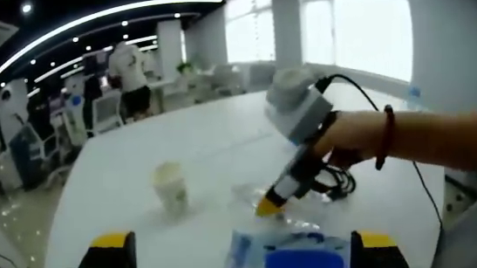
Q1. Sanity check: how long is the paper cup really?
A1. roughly 0.100 m

